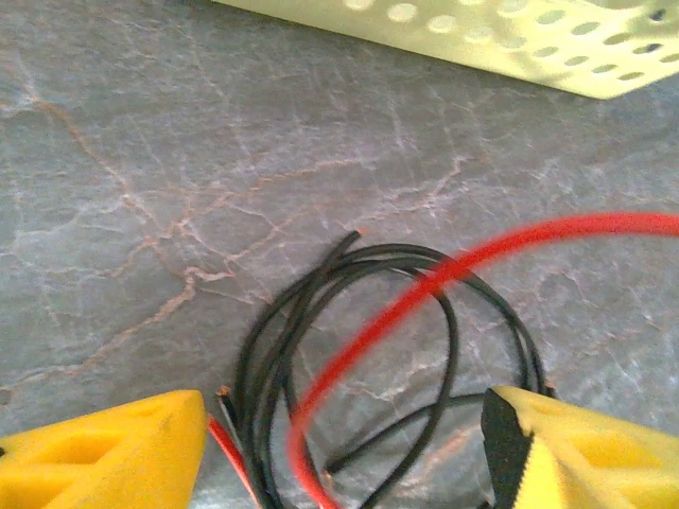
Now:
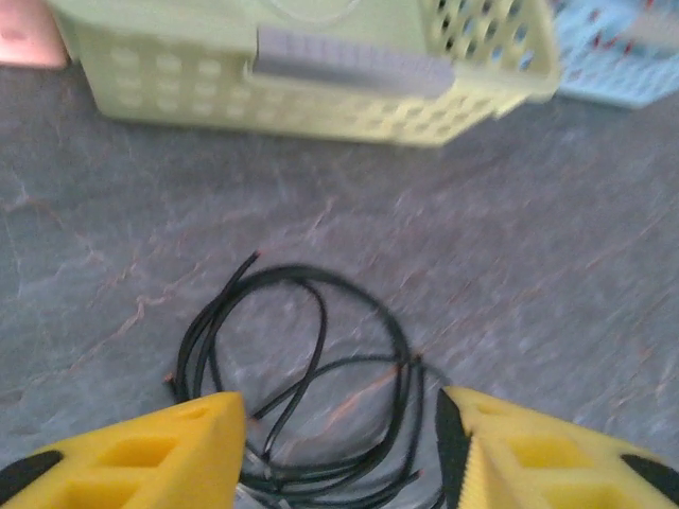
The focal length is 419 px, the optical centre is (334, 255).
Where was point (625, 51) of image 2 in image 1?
out of view
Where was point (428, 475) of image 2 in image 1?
out of view
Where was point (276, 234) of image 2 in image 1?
[384, 198]
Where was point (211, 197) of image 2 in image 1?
[301, 133]
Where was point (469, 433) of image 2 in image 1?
on the gripper
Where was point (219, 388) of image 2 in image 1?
[290, 411]
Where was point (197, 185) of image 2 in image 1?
[283, 112]
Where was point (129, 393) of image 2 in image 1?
hidden
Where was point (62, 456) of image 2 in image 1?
on the gripper
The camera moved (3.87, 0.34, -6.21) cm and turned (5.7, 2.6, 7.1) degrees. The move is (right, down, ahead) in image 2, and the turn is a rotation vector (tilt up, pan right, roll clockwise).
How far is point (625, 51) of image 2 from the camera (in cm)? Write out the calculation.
Match in image 1: out of view, so can't triangulate
Estimated depth ~ 26.0 cm
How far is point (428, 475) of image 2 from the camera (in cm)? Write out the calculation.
Match in image 1: out of view, so can't triangulate
Estimated depth ~ 21.3 cm
